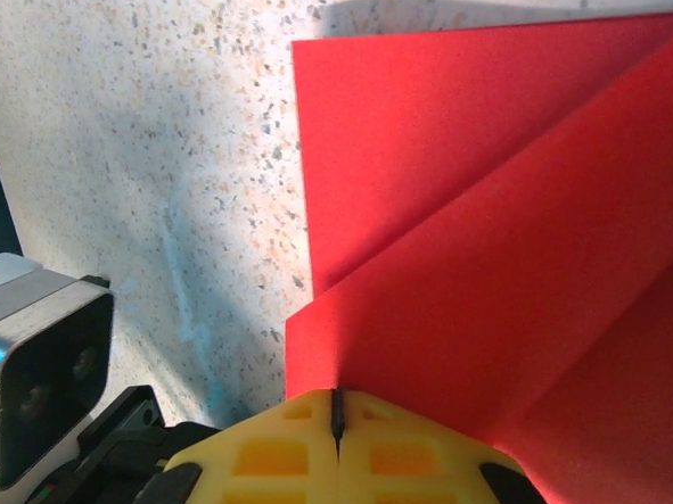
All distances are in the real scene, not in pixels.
1. How much distance lies between the point at x=663, y=500 and the point at x=560, y=500, point to point?
About 1.6cm, straight-line.
2. is the point at x=15, y=80 nearer to camera compared to the point at x=543, y=35
No
3. How far off is the point at x=632, y=401 from the point at x=15, y=80?
The distance is about 39.5cm.
4. What's the range from the camera to the point at x=663, y=500?
It's 6.6cm away.
